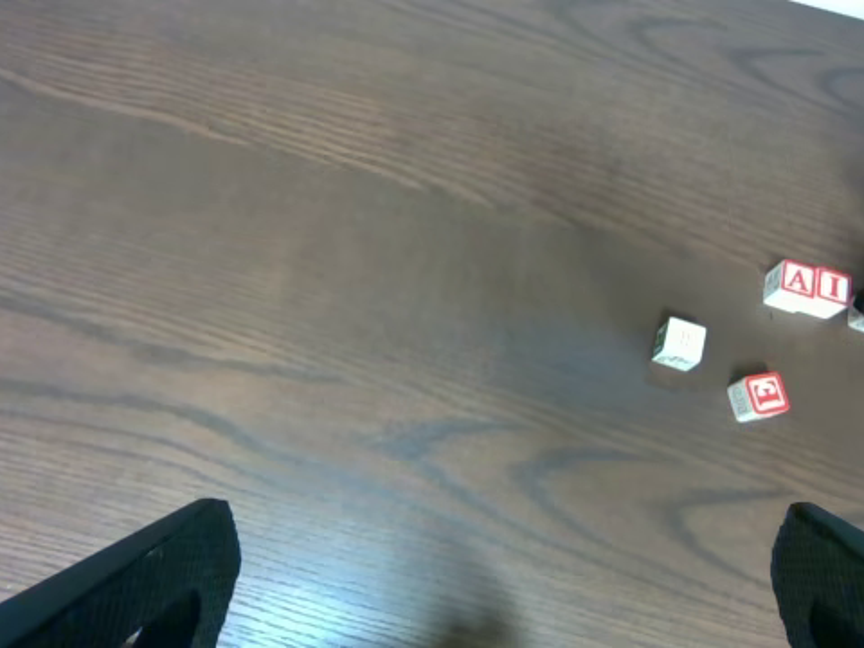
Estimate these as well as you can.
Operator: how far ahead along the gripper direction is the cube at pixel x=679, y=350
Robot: around 326 mm
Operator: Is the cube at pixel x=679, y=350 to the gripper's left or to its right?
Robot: right
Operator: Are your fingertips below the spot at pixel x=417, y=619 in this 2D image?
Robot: no
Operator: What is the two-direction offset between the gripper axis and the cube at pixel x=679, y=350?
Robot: 137 mm right; 144 mm down
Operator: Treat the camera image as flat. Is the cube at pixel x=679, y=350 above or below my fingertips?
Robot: above
